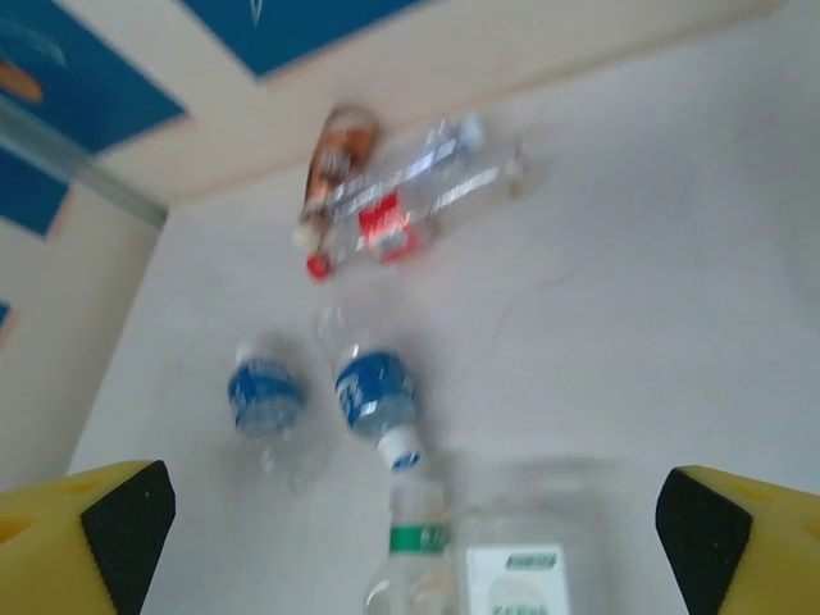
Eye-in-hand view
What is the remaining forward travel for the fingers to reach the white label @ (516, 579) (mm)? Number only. 121
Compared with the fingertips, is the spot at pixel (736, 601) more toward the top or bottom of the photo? bottom
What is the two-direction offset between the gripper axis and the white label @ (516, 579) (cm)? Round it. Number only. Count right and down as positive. (6, 20)
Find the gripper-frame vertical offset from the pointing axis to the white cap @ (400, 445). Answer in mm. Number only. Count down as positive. 191
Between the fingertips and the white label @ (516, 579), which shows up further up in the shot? the fingertips
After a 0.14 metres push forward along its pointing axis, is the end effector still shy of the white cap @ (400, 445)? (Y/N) Y
